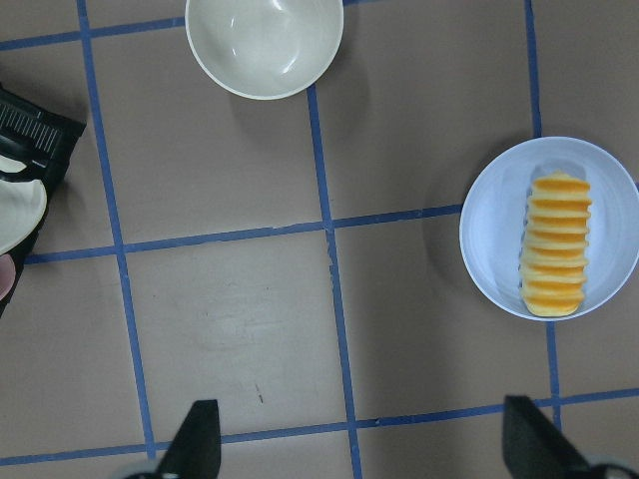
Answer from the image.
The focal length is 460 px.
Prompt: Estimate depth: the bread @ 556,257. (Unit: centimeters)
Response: Around 48.1 cm

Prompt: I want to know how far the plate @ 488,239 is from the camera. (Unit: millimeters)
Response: Around 523 mm

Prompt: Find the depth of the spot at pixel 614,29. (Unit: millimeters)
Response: Around 502 mm

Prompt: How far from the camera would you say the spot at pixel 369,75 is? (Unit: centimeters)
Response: Around 51.0 cm

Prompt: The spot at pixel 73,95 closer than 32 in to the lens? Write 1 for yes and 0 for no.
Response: 1

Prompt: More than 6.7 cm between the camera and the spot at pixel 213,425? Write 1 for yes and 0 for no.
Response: 1

